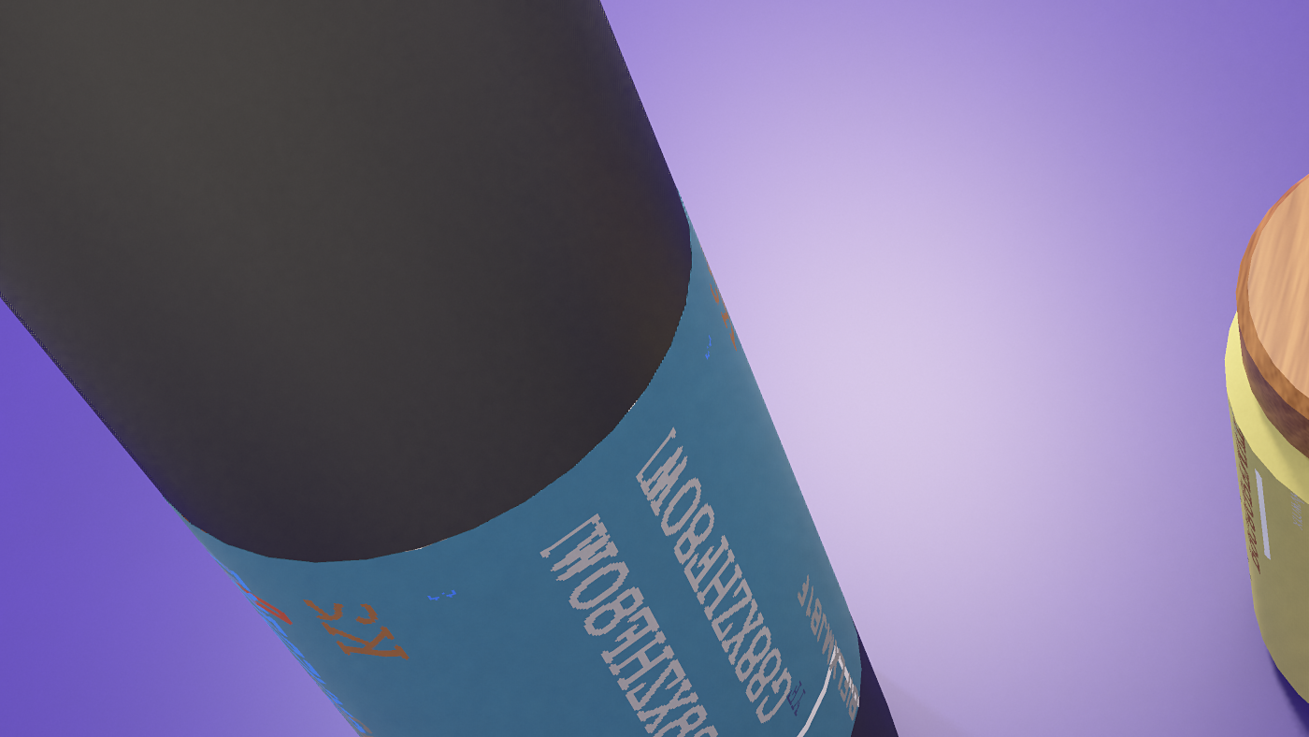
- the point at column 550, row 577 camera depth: 11.1 in
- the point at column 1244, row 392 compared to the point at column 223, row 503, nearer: the point at column 223, row 503
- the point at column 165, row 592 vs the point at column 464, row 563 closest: the point at column 464, row 563
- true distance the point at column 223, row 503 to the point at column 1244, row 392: 6.8 in
